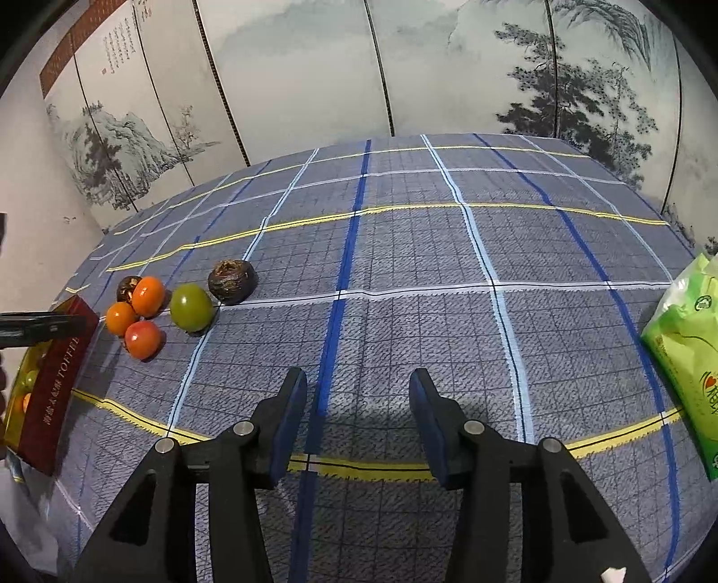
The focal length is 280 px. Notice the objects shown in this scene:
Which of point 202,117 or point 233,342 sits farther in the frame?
point 202,117

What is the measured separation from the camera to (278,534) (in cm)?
9.0

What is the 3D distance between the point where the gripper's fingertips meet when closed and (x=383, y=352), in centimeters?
2.7

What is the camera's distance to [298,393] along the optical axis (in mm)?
102

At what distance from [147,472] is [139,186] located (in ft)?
5.43

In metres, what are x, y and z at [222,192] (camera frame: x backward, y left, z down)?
(-0.436, 0.247, -0.206)

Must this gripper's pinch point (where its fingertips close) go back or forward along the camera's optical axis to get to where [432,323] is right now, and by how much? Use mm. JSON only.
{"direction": "forward", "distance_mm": 28}

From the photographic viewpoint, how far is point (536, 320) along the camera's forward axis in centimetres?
14.2

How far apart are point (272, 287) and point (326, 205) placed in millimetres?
129

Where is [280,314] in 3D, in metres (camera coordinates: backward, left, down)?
(-0.188, 0.054, 0.007)

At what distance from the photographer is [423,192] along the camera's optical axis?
0.27 metres

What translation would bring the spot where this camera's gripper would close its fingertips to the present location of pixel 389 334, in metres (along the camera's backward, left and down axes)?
(-0.030, -0.018, -0.019)

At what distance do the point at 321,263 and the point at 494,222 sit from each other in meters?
0.15

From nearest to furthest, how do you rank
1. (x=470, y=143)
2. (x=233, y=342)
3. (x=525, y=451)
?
1. (x=525, y=451)
2. (x=233, y=342)
3. (x=470, y=143)

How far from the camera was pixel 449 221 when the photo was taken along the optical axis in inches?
8.91

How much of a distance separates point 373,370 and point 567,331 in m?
0.12

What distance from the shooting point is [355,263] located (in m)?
0.21

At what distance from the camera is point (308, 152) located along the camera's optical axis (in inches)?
19.29

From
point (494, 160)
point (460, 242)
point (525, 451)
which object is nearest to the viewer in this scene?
point (525, 451)

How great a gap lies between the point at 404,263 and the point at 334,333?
0.251 ft

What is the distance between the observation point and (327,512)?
9.6 cm

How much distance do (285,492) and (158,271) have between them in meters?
0.31

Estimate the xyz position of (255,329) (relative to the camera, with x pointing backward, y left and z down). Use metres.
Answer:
(-0.183, 0.071, 0.018)

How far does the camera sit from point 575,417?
9.7cm

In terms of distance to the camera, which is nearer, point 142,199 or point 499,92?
point 499,92

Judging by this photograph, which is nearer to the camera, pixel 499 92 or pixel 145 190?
pixel 499 92

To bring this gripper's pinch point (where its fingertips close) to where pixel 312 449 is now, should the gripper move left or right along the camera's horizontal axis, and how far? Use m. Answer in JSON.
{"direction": "left", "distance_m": 0.023}
